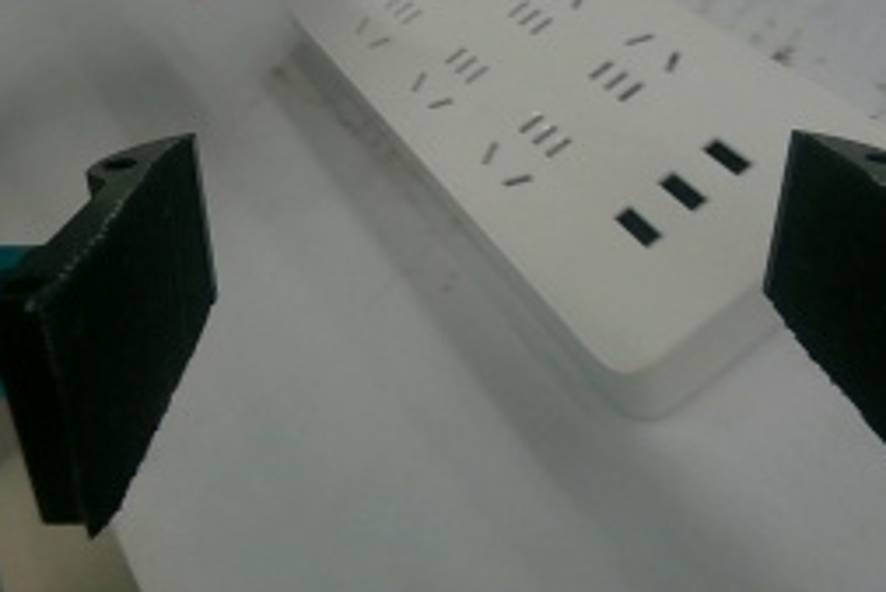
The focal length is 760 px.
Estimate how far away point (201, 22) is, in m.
0.367
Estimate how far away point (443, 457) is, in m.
0.202
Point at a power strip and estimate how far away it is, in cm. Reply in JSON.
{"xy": [586, 113], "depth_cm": 21.0}
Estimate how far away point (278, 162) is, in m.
0.291
